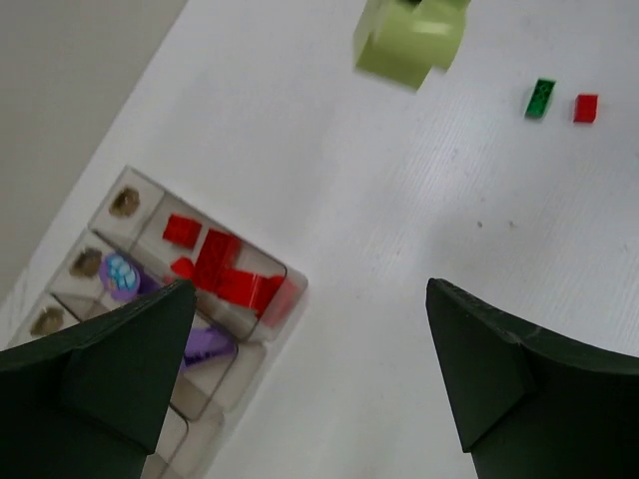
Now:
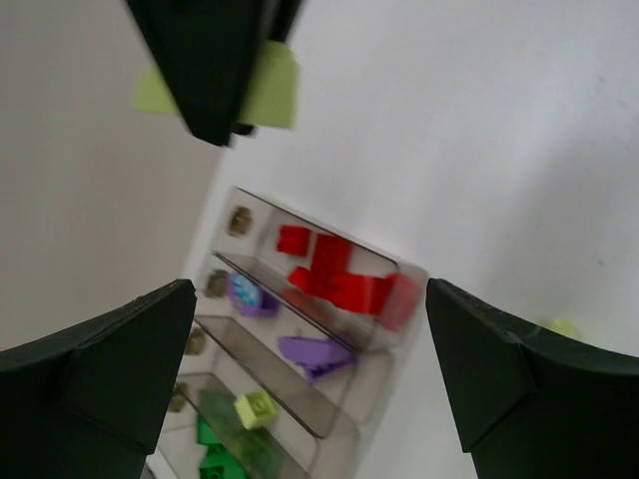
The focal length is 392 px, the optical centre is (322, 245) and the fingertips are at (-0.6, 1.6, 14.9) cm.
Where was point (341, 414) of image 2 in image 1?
[213, 400]
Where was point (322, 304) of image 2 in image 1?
[205, 296]
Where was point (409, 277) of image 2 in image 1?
[294, 282]
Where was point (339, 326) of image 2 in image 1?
[218, 318]
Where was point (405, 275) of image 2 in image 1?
[291, 279]
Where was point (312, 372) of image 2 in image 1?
[186, 360]
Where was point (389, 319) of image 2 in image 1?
[269, 316]
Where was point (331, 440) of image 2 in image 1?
[200, 424]
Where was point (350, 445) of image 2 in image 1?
[214, 431]
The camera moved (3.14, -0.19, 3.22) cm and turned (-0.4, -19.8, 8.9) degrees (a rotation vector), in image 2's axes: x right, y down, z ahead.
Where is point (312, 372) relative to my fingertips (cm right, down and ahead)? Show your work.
In image 1: (186, 360)
Lens distortion: small
With the camera's turn undone = (186, 360) rotated by (0.4, 19.8, -8.9) degrees = (344, 360)
Parallax in x = 344 - 312 = 32 px
Pixels from centre = 344 - 322 = 22 px
Depth = (focal length * move right - pixels from centre * move ahead) / parallax = (392 * 3.14 - 22 * 3.22) / 32 = (1230.88 - 70.84) / 32 = 1160.04 / 32 = 36.3 cm
Right of the camera = (x - centre x) * depth / focal length = (312 - 322) * 36.3 / 392 = -0.9 cm
Down from the camera = (y - centre y) * depth / focal length = (372 - 245) * 36.3 / 392 = 11.8 cm
Offset = (right, down, depth) - fingertips = (-0.9, 11.8, 36.3) - (-0.6, 1.6, 14.9) = (-0.3, 10.2, 21.4) cm
Would the fingertips close on that exact spot? no
